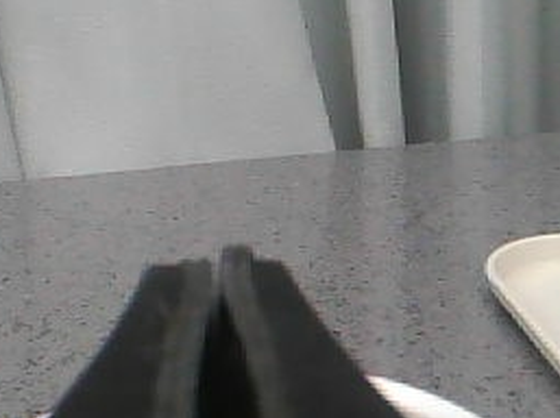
How far back from the lens is point (9, 27) (inches)? Roughly 24.3 inches.
From where this photo was taken, how far away is point (103, 116) (inches)? Roughly 25.0 inches.
quick q: point (210, 332) farther from cam than point (266, 255)? Yes or no? No.
